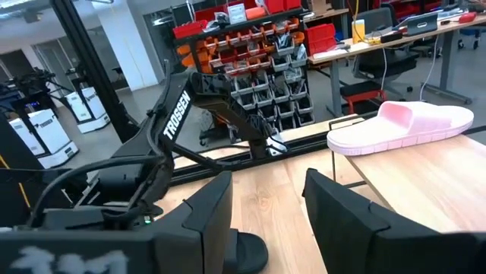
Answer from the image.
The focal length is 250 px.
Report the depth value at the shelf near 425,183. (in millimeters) 351 mm
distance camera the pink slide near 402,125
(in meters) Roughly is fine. 0.43 m
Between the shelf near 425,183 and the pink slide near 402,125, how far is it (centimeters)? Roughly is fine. 12 cm
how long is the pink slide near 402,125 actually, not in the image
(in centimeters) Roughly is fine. 25 cm
